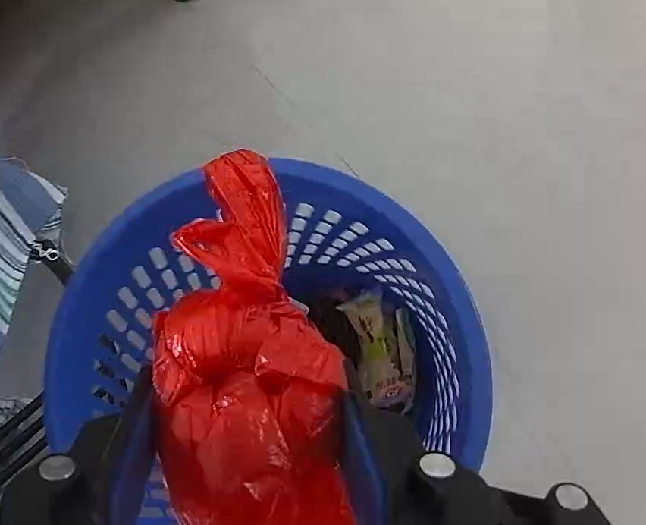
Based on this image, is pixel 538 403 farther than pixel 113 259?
Yes

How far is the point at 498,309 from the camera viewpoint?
1.451 ft

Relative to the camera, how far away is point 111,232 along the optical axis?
0.25m

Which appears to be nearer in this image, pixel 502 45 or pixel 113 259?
pixel 113 259

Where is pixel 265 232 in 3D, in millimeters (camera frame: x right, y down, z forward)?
(-16, -8, 130)

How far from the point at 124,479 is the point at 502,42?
0.58m

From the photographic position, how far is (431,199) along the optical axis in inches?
18.84

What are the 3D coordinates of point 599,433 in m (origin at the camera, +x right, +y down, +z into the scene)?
(0.290, 0.168, 0.395)

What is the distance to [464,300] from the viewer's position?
205 millimetres

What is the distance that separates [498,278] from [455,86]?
8.72 inches

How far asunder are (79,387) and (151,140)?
1.300 ft

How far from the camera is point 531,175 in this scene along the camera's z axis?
1.514ft

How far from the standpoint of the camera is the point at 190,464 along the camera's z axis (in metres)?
0.09

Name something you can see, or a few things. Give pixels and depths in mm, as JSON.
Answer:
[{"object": "blue basket", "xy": [452, 297], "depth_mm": 207}, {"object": "red bag", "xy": [255, 432], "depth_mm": 91}]

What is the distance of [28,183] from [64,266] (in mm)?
132

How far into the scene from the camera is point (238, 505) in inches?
3.45

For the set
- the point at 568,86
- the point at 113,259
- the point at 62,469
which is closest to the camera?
the point at 62,469

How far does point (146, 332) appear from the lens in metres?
0.33
